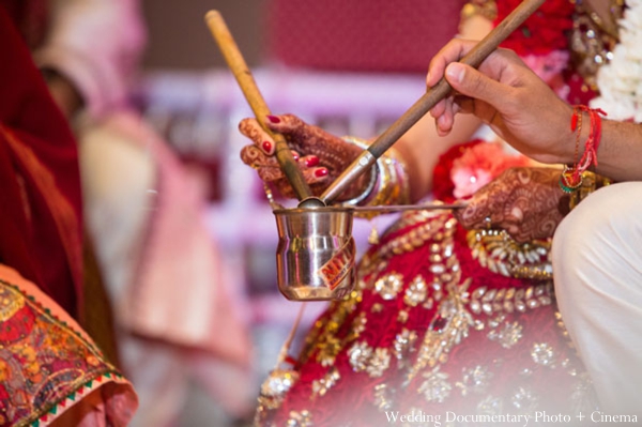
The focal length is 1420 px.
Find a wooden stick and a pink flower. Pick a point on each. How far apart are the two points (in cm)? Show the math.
Wooden stick: pixel (255, 101), depth ≈ 147.0 cm
Pink flower: pixel (482, 167), depth ≈ 157.0 cm
Gap in the image plane ≈ 25.5 cm
Depth gap = 157.0 − 147.0 = 10.0 cm
Distance = √(gap in the image plane² + depth gap²) = √(25.5² + 10.0²) = 27.4 cm
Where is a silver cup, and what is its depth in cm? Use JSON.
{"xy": [315, 253], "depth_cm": 130.3}
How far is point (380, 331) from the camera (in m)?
1.523
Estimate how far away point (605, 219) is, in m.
1.297
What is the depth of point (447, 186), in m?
1.611
